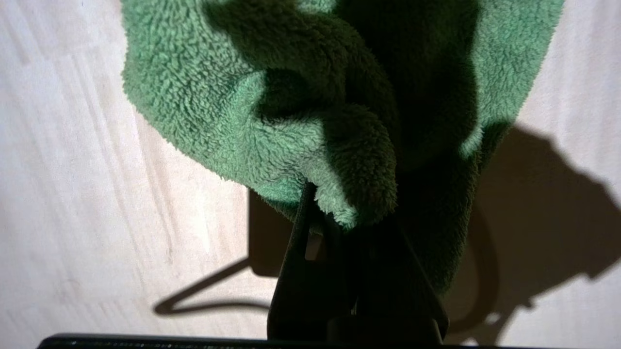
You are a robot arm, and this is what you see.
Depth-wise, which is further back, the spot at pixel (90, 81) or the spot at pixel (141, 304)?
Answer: The spot at pixel (141, 304).
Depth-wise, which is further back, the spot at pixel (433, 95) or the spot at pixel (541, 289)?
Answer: The spot at pixel (541, 289).
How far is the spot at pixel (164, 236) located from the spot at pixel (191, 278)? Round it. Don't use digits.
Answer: Three centimetres.
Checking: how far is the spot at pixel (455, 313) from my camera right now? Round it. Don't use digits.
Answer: Sixteen centimetres.
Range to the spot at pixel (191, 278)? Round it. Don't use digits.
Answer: Seventeen centimetres.
